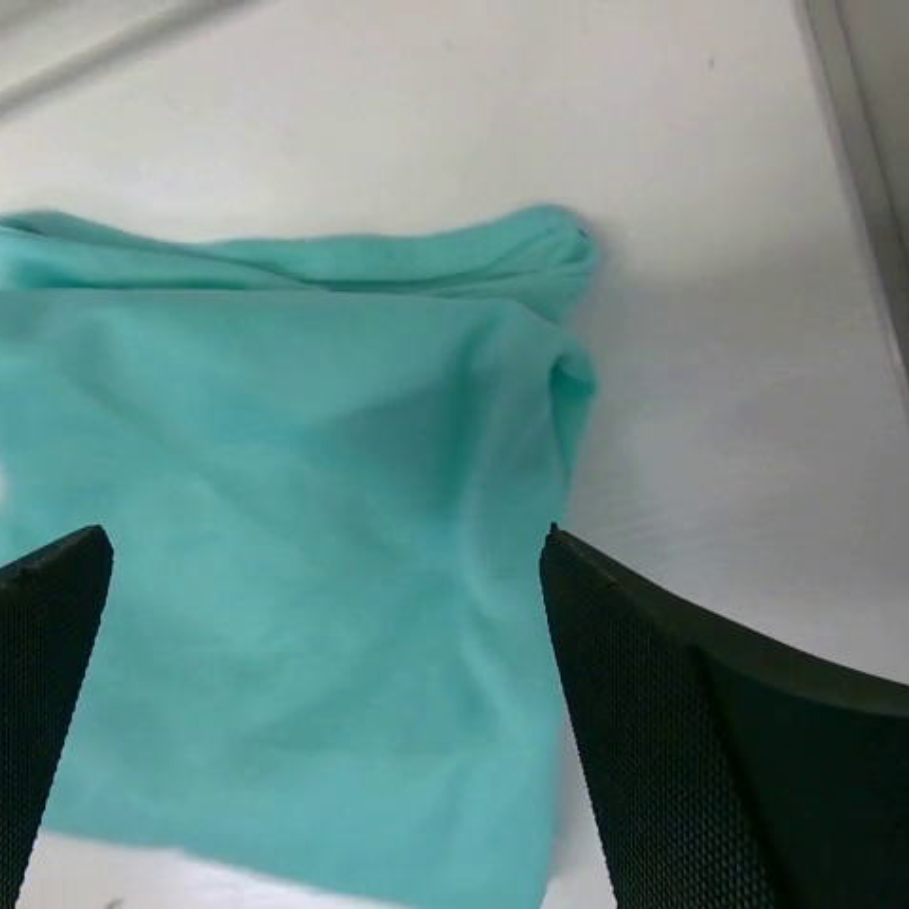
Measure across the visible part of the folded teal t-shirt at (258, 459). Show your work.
Real size ≈ 22.2 cm
Edges: (222, 860), (278, 241)
Size in pixels = √((278 - 222)² + (860 - 241)²) = 622 px
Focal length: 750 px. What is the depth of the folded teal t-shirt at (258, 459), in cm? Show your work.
Distance from the camera = focal length · real size / size in pixels = 750 · 22.2 / 622 = 26.8 cm
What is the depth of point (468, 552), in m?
0.23
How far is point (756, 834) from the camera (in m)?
0.07
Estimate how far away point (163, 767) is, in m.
0.27
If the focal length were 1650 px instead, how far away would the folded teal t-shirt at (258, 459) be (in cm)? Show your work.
Distance from the camera = focal length · real size / size in pixels = 1650 · 22.2 / 622 = 58.9 cm
